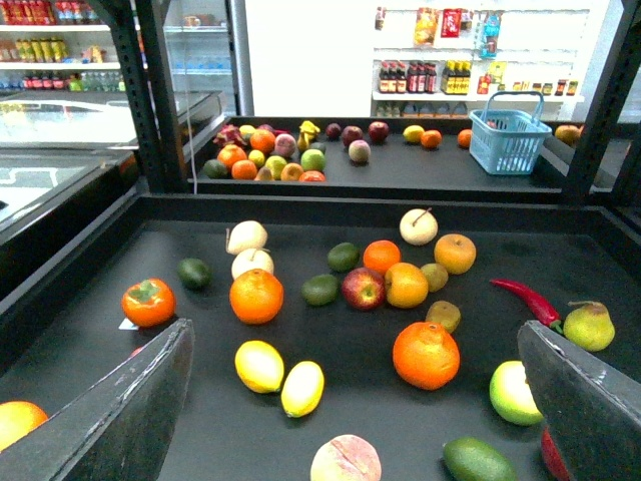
The estimated depth of the shelf located at (391, 431) from the camera is 56 cm.
The z-distance from the camera to the persimmon located at (148, 303) is 70 cm.
From where the picture was taken, the avocado located at (479, 460) is about 48 cm away.
The direct distance between pixel (52, 393) and the shelf located at (391, 431) works out to 52 cm.
Relative to the camera, the blue basket located at (511, 139) sits at a depth of 145 cm.
The camera is separated from the red chili located at (526, 298) by 79 cm.
The distance from the camera to pixel (52, 393) is 62 cm.
